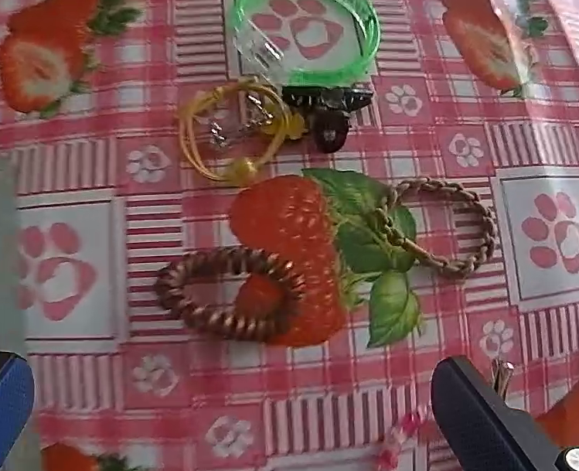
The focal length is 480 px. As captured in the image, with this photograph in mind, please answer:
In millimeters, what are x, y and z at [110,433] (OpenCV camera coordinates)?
(-75, 86, 183)

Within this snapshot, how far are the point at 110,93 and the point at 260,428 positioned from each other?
0.563 feet

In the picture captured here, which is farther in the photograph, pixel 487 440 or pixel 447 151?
pixel 447 151

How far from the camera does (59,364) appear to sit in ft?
0.61

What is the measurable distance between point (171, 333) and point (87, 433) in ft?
0.20

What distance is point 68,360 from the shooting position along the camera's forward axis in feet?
0.61

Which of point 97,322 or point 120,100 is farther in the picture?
point 120,100

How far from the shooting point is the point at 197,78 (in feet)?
0.73

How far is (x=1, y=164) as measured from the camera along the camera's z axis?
184mm

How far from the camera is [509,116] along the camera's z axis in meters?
0.24

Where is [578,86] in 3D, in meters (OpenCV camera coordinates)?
(0.187, -0.091, 0.253)

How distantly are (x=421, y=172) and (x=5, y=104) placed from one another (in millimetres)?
216

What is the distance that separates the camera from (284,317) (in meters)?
0.20

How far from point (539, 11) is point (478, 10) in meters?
0.05

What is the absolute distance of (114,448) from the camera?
0.18 m

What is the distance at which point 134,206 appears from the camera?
20.6cm

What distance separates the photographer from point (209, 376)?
0.19 metres

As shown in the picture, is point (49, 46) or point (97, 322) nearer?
point (97, 322)

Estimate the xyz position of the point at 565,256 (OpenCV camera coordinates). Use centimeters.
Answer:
(14.8, 1.2, 22.4)

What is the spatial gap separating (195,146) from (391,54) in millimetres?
118

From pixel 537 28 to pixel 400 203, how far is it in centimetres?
16.7

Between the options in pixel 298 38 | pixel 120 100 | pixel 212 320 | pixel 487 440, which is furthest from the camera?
pixel 298 38

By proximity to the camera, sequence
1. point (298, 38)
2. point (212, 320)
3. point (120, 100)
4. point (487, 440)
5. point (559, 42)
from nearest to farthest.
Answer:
point (487, 440)
point (212, 320)
point (120, 100)
point (298, 38)
point (559, 42)
